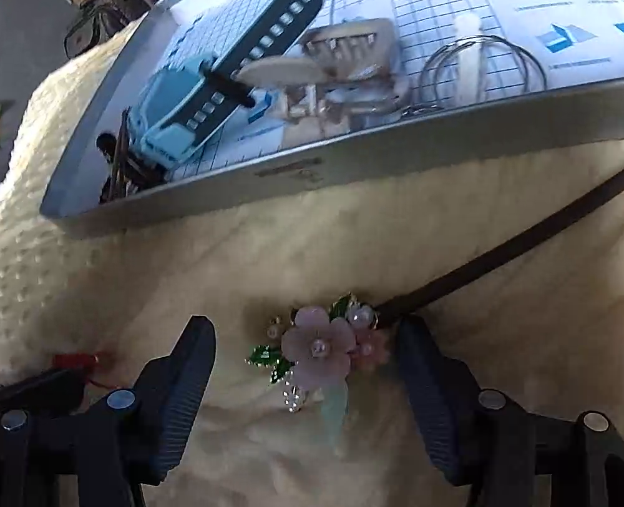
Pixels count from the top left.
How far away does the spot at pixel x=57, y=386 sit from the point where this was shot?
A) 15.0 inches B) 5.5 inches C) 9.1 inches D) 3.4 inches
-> B) 5.5 inches
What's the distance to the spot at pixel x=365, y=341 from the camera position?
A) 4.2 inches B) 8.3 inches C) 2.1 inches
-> A) 4.2 inches
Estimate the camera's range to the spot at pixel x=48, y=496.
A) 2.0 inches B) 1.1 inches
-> A) 2.0 inches
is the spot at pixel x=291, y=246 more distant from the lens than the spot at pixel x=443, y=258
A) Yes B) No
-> A) Yes
